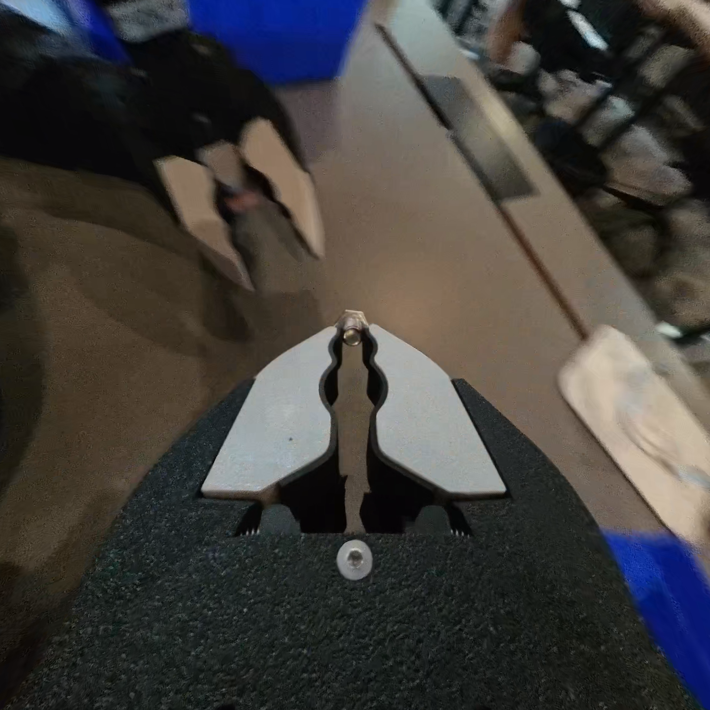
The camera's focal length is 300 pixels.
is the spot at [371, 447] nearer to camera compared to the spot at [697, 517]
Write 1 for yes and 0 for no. 1
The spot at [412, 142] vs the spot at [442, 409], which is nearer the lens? the spot at [442, 409]
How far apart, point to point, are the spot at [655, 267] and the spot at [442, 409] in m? 2.722 m
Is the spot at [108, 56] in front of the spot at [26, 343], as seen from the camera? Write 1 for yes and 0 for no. 0
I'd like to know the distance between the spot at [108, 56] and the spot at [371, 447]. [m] 0.412 m
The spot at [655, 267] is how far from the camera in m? 1.927 m
